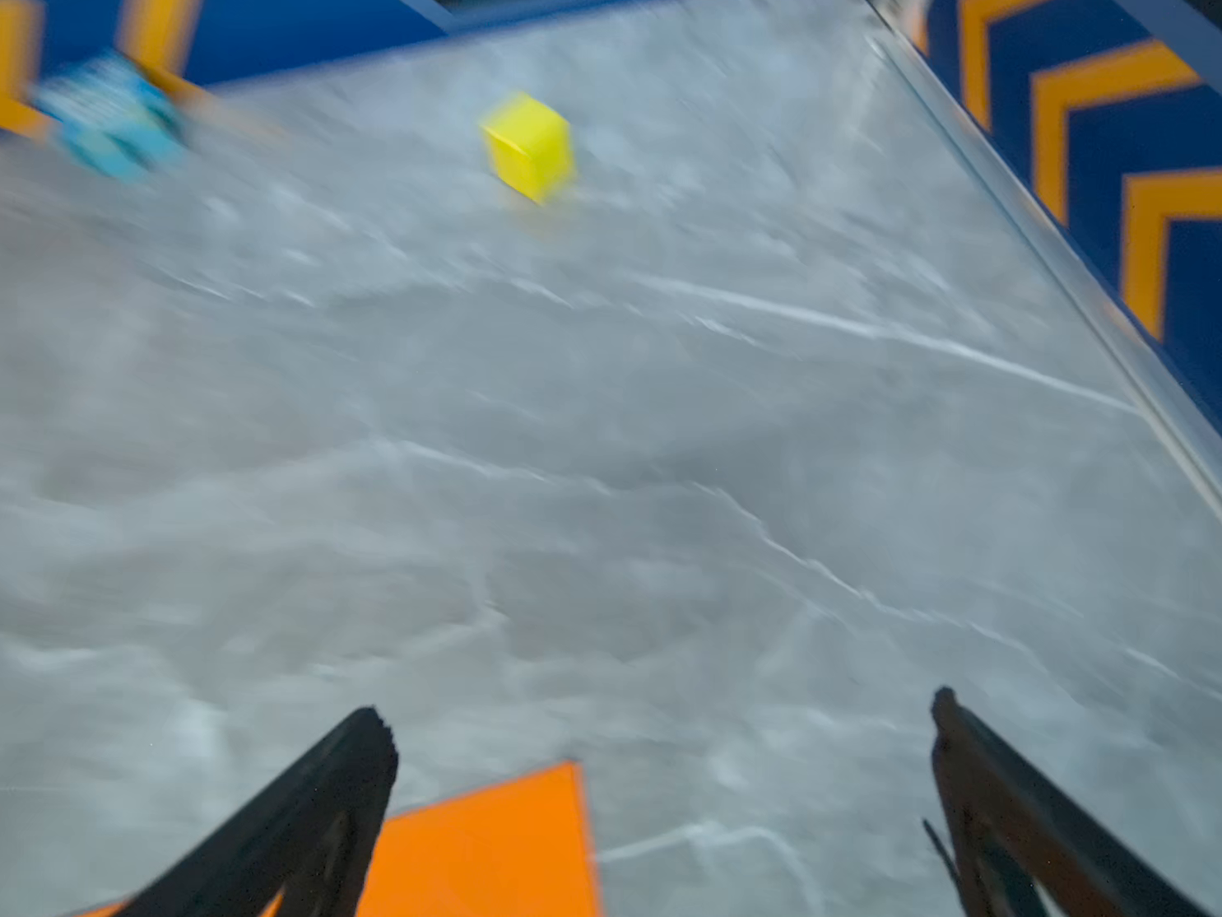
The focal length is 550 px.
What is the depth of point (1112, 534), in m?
0.212
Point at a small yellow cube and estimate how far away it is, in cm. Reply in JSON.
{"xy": [524, 130], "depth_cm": 27.0}
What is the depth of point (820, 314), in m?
0.258
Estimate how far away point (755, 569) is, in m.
0.208
